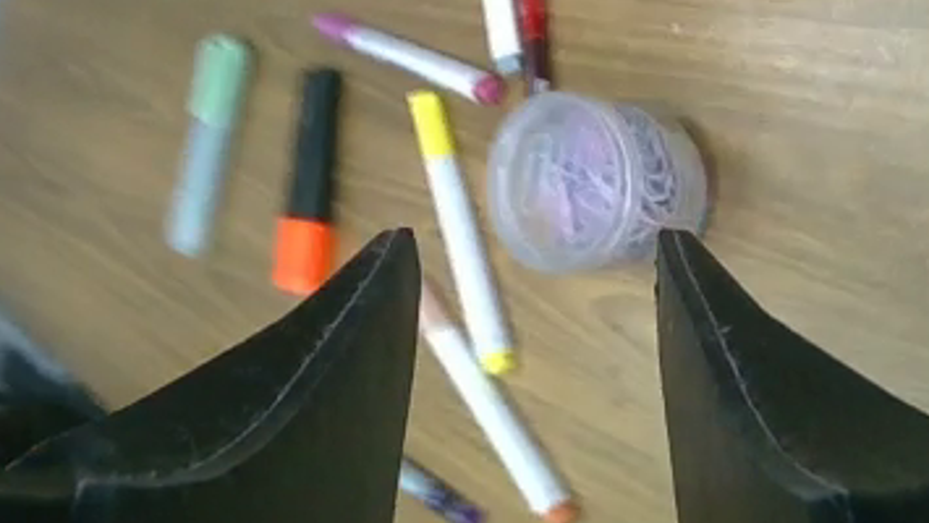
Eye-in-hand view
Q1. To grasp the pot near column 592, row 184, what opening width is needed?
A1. 7.3 cm

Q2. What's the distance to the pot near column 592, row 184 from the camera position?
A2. 32.9 cm

